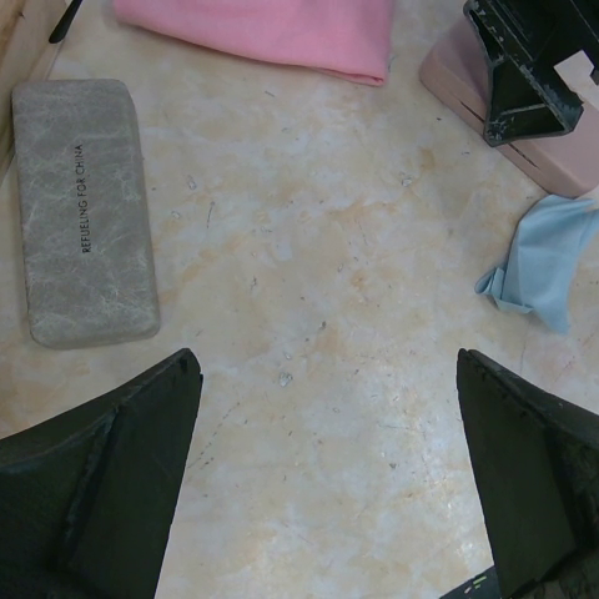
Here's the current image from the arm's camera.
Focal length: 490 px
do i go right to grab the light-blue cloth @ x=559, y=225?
Yes.

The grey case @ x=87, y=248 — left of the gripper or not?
Yes.

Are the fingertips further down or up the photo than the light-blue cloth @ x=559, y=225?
Down.

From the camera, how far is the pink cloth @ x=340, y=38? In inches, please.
13.9

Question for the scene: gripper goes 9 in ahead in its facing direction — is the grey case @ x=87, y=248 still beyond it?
No.

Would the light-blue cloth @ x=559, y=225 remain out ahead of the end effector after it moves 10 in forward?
No.

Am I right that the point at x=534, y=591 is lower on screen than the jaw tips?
Yes.

